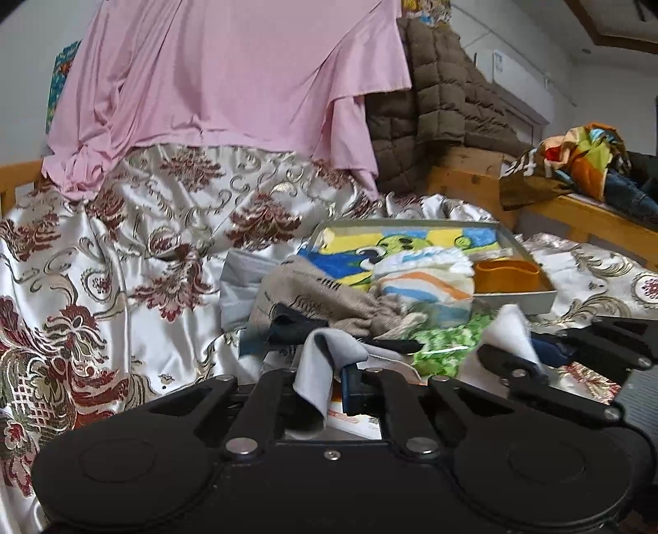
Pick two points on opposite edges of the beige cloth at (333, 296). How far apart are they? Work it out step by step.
True size ≈ 12.8 cm
Endpoints: (258, 292), (399, 301)
Apparent size = √((399 − 258)² + (301 − 292)²) = 141 px
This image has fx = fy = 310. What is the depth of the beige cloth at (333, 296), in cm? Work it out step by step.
Distance from the camera = focal length × true size / apparent size = 310 × 12.8 / 141 = 28.1 cm
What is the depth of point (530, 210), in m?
0.569
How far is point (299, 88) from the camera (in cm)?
96.8
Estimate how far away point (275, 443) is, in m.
0.062
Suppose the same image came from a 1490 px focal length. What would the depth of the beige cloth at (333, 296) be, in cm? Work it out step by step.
Distance from the camera = focal length × true size / apparent size = 1490 × 12.8 / 141 = 135.3 cm
